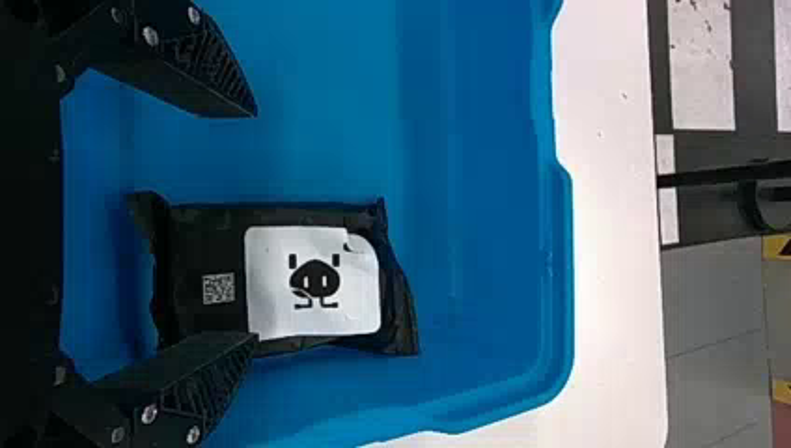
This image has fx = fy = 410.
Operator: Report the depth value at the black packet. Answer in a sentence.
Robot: The black packet lies at roughly 7.3 inches from the camera.
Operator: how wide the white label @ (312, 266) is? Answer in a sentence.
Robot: From the image, the width of the white label @ (312, 266) is estimated at 2.5 inches.
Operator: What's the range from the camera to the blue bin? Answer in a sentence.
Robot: From the lens, the blue bin is about 10.1 inches away.
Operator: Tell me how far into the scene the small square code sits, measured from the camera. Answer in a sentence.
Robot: From the lens, the small square code is about 7.4 inches away.
